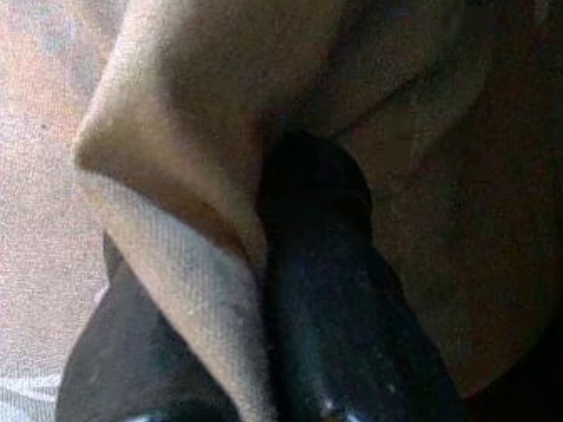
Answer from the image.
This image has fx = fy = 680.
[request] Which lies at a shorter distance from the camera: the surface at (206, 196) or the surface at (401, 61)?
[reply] The surface at (206, 196)
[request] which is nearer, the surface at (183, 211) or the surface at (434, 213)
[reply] The surface at (183, 211)
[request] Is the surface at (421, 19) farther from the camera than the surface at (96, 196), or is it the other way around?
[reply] The surface at (421, 19)
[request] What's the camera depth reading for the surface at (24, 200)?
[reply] 102 millimeters
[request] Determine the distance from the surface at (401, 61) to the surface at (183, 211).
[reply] 47 millimeters
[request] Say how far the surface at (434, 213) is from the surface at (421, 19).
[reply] 32 millimeters
